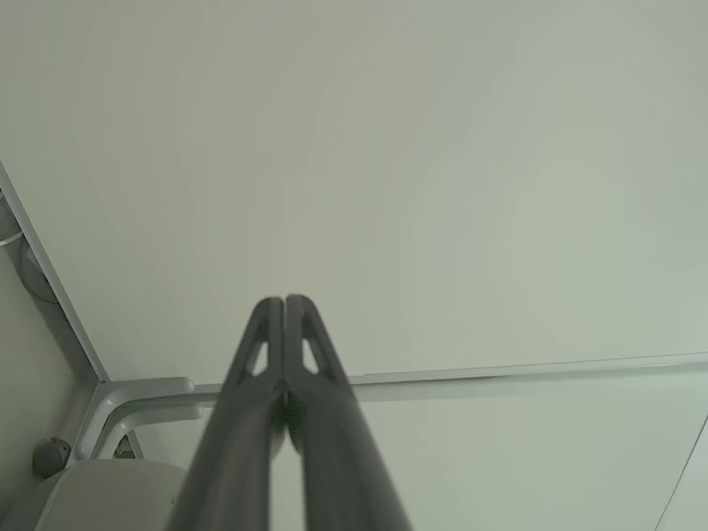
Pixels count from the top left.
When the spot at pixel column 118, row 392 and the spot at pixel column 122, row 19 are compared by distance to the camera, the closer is the spot at pixel column 122, row 19.
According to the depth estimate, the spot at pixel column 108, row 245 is 72.7 cm from the camera.
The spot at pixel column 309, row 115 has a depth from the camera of 63.8 cm.
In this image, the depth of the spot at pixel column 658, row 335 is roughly 88.8 cm.
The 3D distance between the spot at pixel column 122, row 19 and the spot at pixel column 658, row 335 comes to 96.7 cm.
